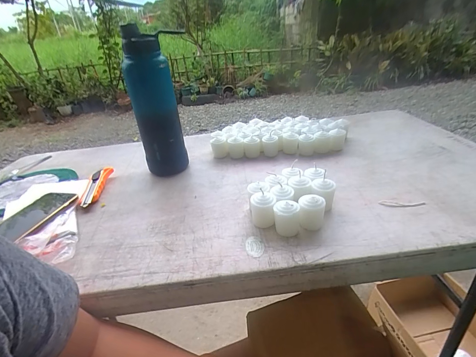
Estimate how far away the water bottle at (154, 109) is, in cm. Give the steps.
Endpoints: (157, 30), (162, 176)
Physical size ≈ 30.0 cm
Apparent size = √((162 − 157)² + (176 − 30)²) = 146 px
Focal length ≈ 270 px
Depth = focal length × physical size ÷ apparent size = 270 × 30.0 ÷ 146 = 55.5 cm
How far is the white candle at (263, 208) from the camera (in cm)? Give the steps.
Endpoints: (261, 189), (261, 228)
Physical size ≈ 6.1 cm
Apparent size = 228 − 189 = 39 px
Depth = focal length × physical size ÷ apparent size = 270 × 6.1 ÷ 39 = 42.2 cm
